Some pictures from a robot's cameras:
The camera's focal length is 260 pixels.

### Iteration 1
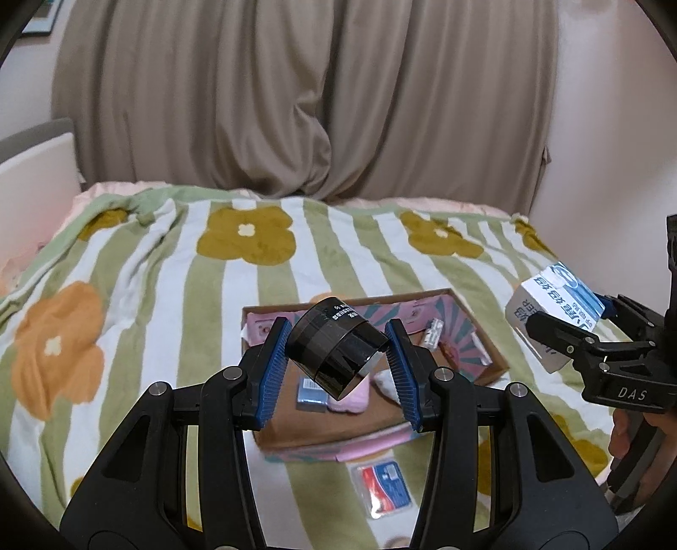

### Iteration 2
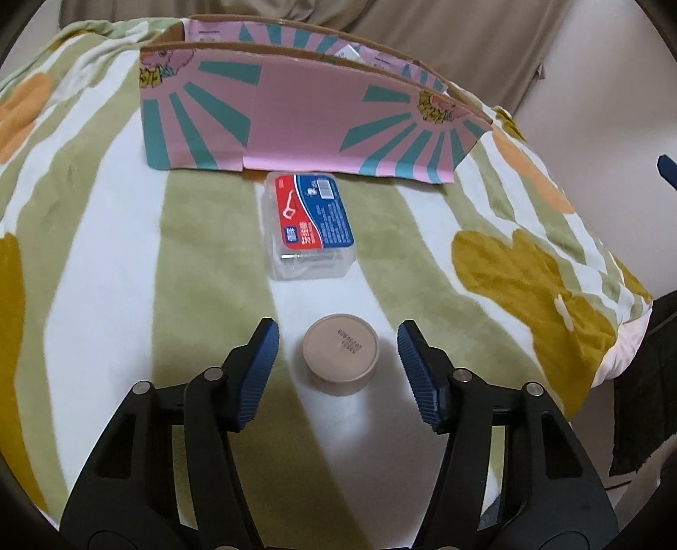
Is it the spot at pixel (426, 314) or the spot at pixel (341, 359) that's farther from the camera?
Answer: spot at pixel (426, 314)
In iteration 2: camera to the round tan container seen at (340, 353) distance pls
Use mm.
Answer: 107
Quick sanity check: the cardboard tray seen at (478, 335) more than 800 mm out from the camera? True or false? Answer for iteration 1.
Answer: false
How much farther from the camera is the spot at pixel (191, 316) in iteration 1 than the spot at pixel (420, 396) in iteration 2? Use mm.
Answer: 303
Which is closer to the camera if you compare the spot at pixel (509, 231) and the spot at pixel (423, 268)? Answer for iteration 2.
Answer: spot at pixel (423, 268)
